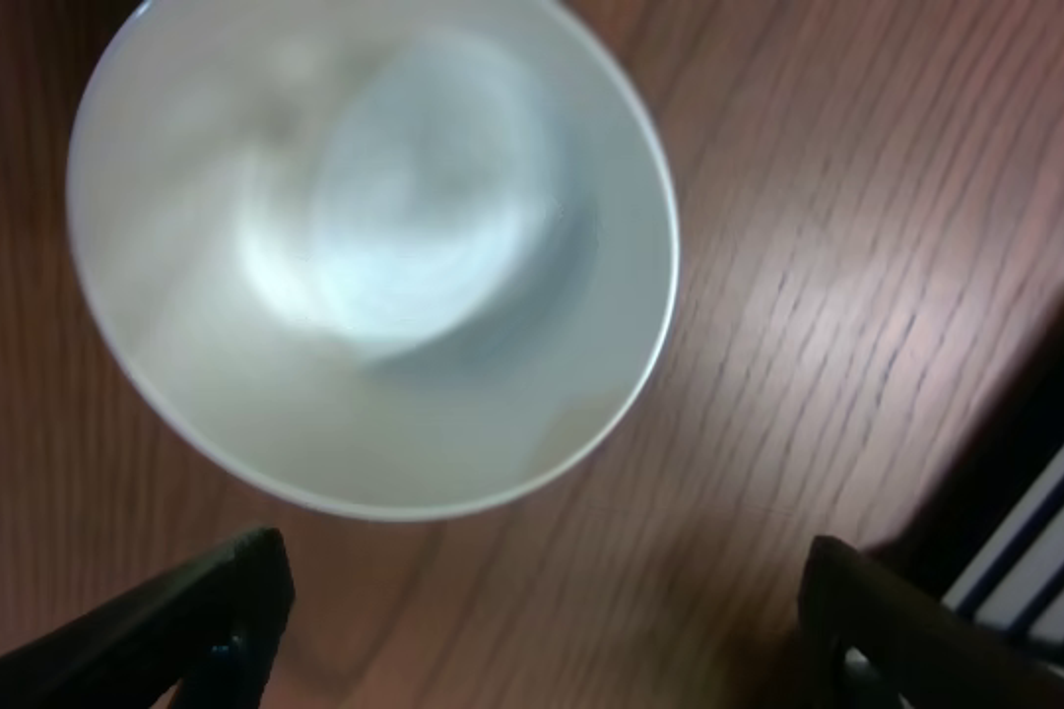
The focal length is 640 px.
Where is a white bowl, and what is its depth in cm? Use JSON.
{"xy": [416, 436], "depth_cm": 16.9}
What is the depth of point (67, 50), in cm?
15.3
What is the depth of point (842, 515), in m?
0.206
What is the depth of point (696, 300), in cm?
17.7
